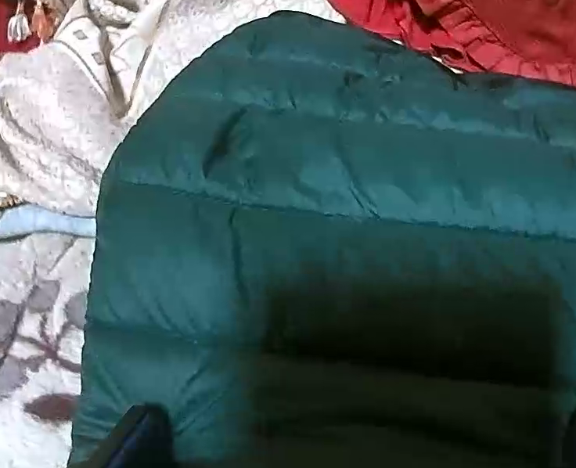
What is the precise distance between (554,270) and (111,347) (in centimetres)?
11.9

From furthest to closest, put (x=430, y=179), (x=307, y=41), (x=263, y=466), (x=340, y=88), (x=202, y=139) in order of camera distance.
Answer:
(x=307, y=41) > (x=340, y=88) > (x=202, y=139) > (x=430, y=179) > (x=263, y=466)

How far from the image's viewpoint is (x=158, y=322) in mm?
122

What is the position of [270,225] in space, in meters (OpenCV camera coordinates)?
(-0.005, -0.002, 0.130)

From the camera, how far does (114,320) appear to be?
125 millimetres

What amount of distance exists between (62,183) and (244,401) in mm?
178

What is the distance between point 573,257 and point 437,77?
111 mm

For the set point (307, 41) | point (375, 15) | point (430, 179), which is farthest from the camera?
point (375, 15)

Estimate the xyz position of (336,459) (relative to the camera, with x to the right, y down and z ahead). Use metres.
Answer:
(0.010, 0.049, 0.097)

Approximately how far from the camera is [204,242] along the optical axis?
5.04 inches

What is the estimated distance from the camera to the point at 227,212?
0.439 ft

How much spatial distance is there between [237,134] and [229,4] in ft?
0.644

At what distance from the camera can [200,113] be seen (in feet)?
0.549

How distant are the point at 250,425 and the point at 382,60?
156mm

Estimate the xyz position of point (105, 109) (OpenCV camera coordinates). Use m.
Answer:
(-0.106, -0.073, 0.258)

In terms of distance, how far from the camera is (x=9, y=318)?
19.7cm

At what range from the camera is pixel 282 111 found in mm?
164

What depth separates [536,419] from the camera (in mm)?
96

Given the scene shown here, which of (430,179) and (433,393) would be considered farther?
(430,179)

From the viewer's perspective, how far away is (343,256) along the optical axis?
12.1cm

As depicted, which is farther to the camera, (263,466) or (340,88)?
(340,88)

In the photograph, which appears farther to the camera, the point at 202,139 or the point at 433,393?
the point at 202,139

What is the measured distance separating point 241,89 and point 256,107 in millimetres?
15
